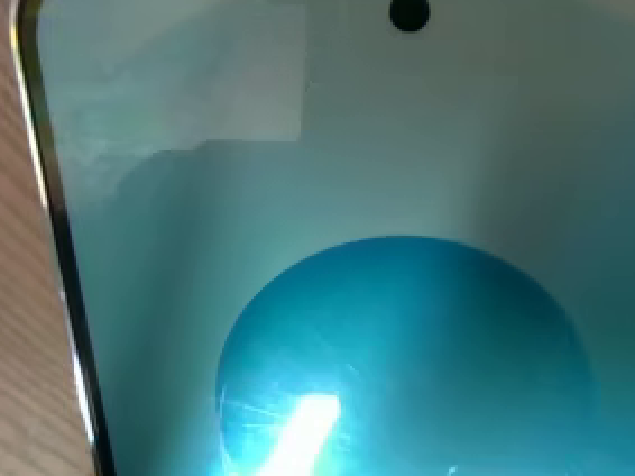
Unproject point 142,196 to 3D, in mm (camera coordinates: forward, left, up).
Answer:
(72, 17, 4)

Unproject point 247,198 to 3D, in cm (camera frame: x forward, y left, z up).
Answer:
(7.1, 0.6, 0.4)

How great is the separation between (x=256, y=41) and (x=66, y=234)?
0.089 feet

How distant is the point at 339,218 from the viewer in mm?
70

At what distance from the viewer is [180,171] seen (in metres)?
0.071

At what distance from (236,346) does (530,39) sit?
0.041 metres

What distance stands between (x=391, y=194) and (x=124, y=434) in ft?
0.132

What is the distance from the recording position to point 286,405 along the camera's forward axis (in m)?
0.077

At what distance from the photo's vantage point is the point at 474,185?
68 mm

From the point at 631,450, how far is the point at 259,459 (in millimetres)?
41

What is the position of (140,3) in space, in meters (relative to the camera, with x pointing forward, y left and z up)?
(0.067, 0.015, 0.020)

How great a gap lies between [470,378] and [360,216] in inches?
0.81

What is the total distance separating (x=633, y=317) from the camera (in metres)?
0.070

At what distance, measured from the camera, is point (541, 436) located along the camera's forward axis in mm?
75

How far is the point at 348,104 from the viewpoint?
67 mm

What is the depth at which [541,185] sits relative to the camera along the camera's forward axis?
67mm

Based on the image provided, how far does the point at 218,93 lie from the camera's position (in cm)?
6.8

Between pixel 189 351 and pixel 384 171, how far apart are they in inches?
1.09
